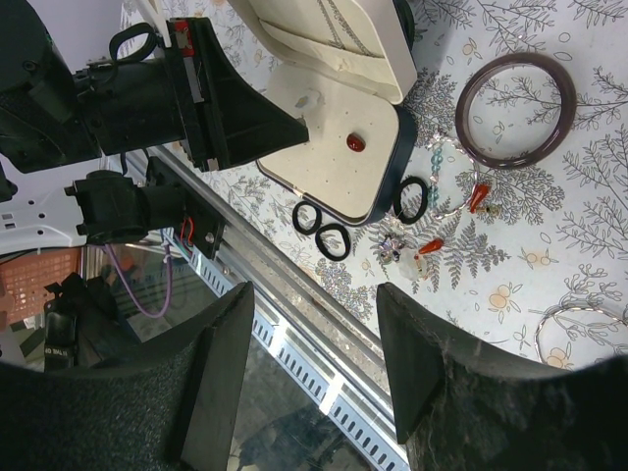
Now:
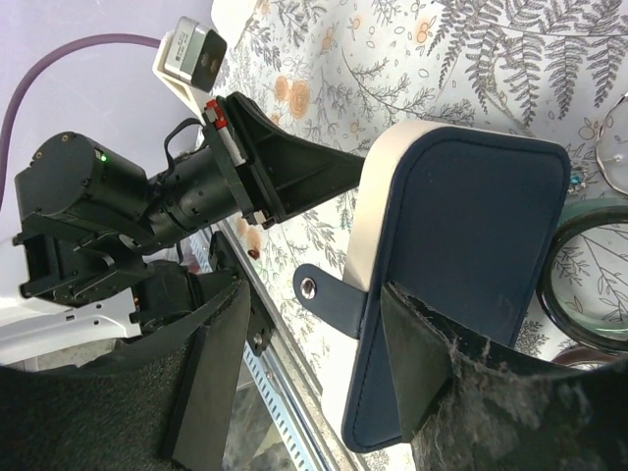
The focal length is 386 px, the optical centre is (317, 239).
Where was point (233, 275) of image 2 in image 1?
[174, 187]
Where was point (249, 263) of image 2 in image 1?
[190, 172]
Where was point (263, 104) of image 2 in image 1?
[184, 8]
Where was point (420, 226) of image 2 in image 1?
out of view
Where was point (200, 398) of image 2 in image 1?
on the gripper
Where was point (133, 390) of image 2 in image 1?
on the gripper
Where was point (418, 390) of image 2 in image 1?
on the gripper
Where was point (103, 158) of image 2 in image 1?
moved
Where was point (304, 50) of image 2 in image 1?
out of view
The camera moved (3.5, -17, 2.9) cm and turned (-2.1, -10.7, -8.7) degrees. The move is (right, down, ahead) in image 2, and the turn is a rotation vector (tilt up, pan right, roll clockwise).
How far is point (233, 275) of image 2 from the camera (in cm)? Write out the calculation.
Same point in image 1: (174, 187)
Lens distortion: small
With the camera's turn undone = (174, 187) rotated by (2.1, 10.7, 8.7) degrees = (261, 160)
Disparity in y = 160 - 275 = -115 px
Pixels from centre = 160 - 239 = -79 px
Depth = (focal length × move down - pixels from centre × move ahead) / disparity = (386 × (-17) - (-79) × 2.9) / (-115) = (-6562 - (-229.1)) / (-115) = -6332.9 / (-115) = 55.1 cm
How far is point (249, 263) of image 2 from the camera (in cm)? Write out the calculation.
Same point in image 1: (190, 172)
Lens distortion: small
With the camera's turn undone = (190, 172) rotated by (2.1, 10.7, 8.7) degrees = (277, 148)
Disparity in y = 148 - 263 = -115 px
Pixels from centre = 148 - 239 = -91 px
Depth = (focal length × move down - pixels from centre × move ahead) / disparity = (386 × (-17) - (-91) × 2.9) / (-115) = (-6562 - (-263.9)) / (-115) = -6298.1 / (-115) = 54.8 cm
